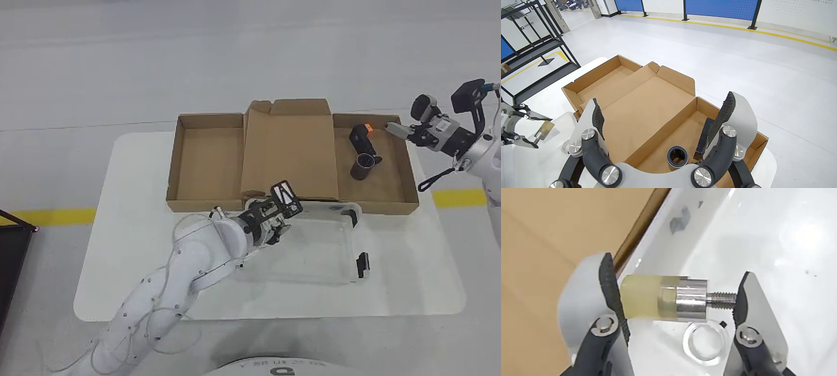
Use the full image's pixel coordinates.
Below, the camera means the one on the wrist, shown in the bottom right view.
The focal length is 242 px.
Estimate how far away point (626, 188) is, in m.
0.254
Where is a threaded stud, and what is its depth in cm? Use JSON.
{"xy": [646, 301], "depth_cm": 12.2}
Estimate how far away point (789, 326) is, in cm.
24.6
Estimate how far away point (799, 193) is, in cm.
25.6
